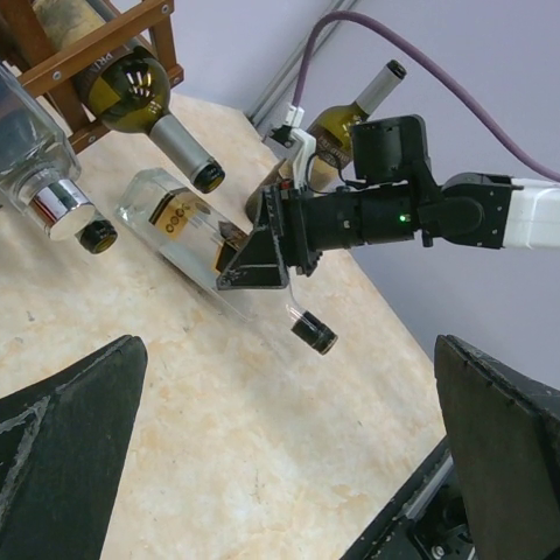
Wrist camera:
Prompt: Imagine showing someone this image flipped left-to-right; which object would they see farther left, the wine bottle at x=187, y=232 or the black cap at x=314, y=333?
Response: The black cap.

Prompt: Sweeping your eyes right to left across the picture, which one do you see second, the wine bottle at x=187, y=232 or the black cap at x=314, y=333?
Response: The wine bottle.

